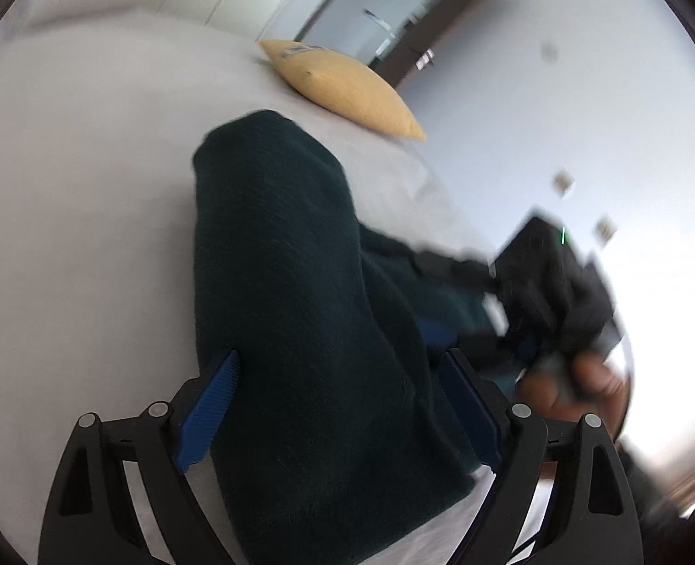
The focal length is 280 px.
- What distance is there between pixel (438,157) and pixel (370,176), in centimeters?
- Estimated: 162.7 cm.
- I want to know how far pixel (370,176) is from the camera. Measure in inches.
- Approximately 20.6 in.
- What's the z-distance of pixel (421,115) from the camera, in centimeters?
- Maybe 199.5 cm.
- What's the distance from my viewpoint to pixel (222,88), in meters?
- Estimated at 0.394 m.
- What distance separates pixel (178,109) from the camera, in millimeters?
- Around 283 mm.
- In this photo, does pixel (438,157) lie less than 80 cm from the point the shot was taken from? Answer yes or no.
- No
